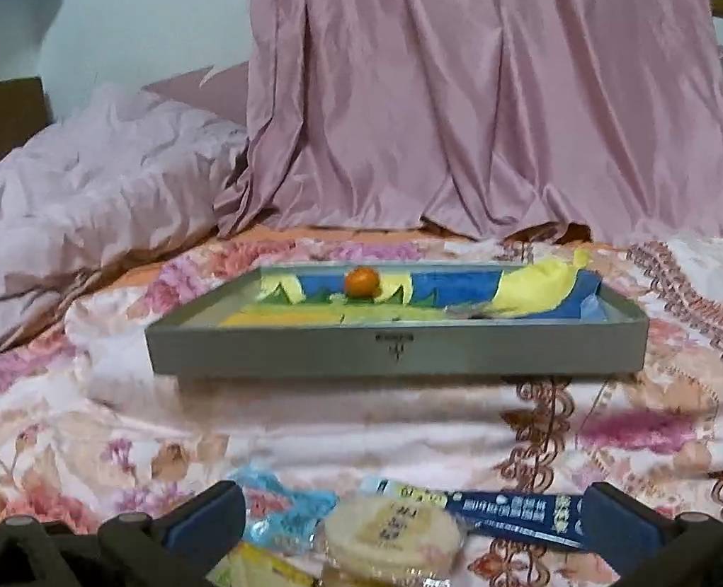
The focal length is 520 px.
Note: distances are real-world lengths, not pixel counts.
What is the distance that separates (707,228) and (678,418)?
66.1cm

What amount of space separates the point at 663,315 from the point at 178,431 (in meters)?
0.46

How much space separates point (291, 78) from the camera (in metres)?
1.10

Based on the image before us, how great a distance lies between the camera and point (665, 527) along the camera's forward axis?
0.08m

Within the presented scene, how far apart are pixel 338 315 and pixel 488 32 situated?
73.6 centimetres

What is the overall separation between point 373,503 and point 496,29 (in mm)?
941

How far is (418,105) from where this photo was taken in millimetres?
1034

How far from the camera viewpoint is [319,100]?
1.14 metres

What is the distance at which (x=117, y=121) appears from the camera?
123.4cm

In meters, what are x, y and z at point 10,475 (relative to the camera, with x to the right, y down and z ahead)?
(-0.299, 0.138, 0.347)

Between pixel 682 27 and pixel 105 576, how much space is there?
1.27 metres

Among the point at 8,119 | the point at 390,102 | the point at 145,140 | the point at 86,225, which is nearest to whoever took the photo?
the point at 86,225

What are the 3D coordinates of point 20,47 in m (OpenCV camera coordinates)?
(-1.258, -0.939, 1.470)

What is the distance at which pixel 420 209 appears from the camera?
0.98 m

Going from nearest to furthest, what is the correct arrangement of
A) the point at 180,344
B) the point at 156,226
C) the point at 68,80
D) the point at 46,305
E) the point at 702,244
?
the point at 180,344, the point at 702,244, the point at 46,305, the point at 156,226, the point at 68,80

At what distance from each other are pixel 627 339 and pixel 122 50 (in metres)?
1.74

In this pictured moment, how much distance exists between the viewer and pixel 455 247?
0.68 meters

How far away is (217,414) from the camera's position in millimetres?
393

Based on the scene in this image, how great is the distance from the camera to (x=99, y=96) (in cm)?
127.1

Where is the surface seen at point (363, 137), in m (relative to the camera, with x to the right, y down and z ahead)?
(0.000, -0.330, 1.077)

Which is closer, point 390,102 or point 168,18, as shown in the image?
point 390,102

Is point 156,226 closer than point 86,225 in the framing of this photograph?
No

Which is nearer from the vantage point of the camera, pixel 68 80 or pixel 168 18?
pixel 168 18
